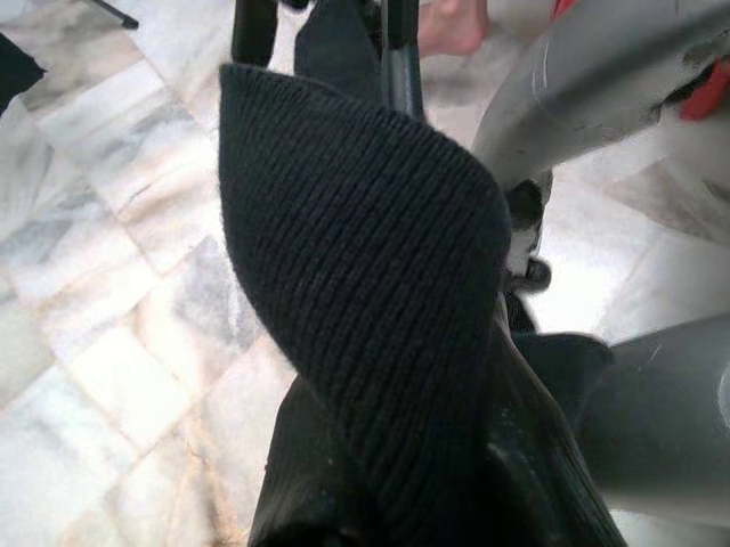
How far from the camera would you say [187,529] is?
0.82m

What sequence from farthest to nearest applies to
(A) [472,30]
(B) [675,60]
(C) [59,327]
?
(C) [59,327], (A) [472,30], (B) [675,60]

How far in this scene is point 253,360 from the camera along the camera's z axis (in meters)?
0.88

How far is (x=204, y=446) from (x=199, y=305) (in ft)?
0.89

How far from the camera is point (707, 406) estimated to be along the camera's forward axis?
0.21 meters

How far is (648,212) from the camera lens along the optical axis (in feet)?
2.73

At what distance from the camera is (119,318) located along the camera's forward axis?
947mm

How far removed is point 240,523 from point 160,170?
74.2 cm

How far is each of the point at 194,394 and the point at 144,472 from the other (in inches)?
6.59

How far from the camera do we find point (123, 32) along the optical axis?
3.657ft

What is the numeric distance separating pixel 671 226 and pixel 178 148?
1007 mm

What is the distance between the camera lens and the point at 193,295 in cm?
93.5

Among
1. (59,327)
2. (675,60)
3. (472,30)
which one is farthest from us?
(59,327)

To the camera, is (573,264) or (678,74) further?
(573,264)

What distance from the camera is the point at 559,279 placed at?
819 millimetres

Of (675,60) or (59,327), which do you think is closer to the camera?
(675,60)

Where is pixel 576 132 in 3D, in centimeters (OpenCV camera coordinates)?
(15.3, -10.5, 33.3)

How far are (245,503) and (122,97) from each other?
0.94m

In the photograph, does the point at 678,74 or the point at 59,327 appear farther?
the point at 59,327

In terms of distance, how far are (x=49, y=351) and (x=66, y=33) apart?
792 millimetres

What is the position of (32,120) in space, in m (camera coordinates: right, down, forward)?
(-0.802, -0.377, 1.096)

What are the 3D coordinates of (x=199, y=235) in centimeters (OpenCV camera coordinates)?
(-35.2, -8.7, 96.8)

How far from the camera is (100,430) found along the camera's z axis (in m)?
0.89
